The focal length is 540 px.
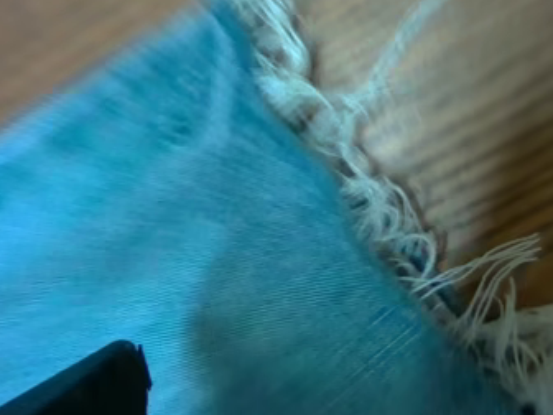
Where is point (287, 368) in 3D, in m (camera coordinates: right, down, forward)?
(0.003, 0.035, 0.119)

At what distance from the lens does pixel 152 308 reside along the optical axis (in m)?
0.127

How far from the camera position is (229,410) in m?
0.124

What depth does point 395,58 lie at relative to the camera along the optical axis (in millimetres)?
108

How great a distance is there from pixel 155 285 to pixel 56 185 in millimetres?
33

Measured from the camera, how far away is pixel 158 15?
125 millimetres

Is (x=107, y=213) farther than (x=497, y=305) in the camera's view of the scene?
Yes

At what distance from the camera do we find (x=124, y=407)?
3.71 inches

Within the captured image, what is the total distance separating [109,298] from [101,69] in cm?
5.3

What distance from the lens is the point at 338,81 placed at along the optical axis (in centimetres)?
11.2

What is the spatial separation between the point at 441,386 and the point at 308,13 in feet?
0.273

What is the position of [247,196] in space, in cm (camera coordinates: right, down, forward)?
(-0.6, -0.2, 11.7)

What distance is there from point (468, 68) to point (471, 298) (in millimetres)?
47

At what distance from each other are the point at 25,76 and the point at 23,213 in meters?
0.033

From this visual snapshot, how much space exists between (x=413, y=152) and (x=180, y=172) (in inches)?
2.01

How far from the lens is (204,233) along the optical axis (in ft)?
0.398

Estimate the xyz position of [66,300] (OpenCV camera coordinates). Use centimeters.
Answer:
(-4.7, 2.1, 13.4)

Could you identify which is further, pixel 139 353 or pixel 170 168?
pixel 170 168

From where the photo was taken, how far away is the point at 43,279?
0.136 meters

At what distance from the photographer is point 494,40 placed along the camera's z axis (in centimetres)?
10.0

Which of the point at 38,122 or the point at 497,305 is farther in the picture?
the point at 38,122
